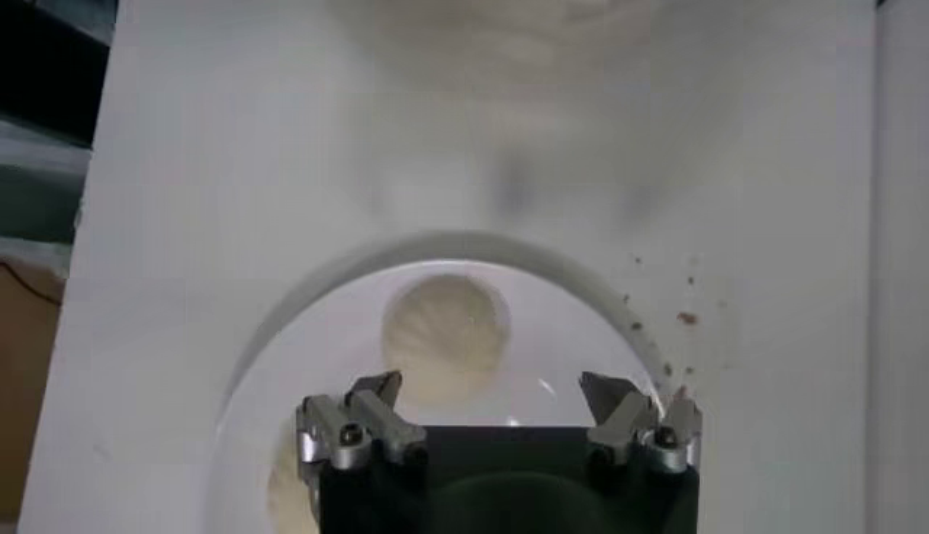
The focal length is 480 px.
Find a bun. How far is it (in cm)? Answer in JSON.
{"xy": [446, 327], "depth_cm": 33.1}
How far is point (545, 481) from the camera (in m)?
0.136
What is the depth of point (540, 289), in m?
0.330
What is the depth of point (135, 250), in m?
0.327
